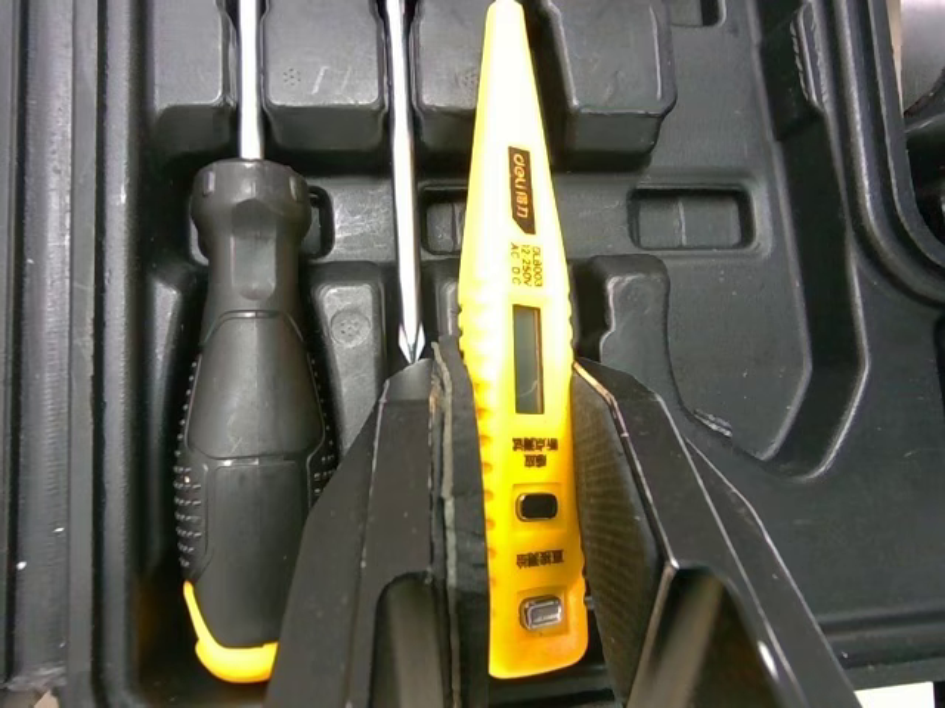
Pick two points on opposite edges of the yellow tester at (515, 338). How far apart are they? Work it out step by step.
True size ≈ 1.8 cm
Endpoints: (458, 341), (571, 336)
Size in the image = √((571 - 458)² + (341 - 336)²) = 113 px
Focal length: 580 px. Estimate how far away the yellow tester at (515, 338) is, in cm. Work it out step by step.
Distance = focal length × true size / size in the image = 580 × 1.8 / 113 = 9.2 cm
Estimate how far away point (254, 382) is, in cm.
9.5
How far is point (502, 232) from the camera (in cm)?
9.5
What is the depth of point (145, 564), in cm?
9.2
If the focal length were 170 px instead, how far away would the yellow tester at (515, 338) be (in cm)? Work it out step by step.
Distance = focal length × true size / size in the image = 170 × 1.8 / 113 = 2.7 cm
